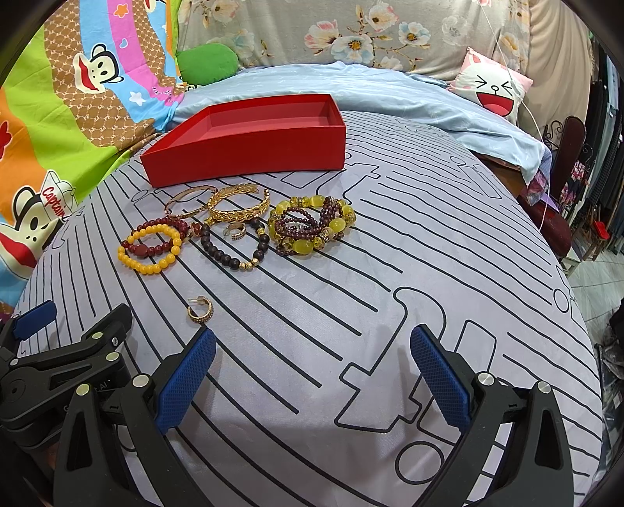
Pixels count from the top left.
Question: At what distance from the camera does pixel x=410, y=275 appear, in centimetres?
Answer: about 15.7 centimetres

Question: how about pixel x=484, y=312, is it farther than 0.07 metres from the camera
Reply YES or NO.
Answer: YES

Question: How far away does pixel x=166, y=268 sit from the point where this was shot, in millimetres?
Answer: about 168 millimetres

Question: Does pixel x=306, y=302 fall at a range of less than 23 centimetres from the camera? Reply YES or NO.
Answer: YES

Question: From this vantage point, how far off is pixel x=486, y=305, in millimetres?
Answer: about 136 millimetres

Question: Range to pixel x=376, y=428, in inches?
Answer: about 3.7 inches

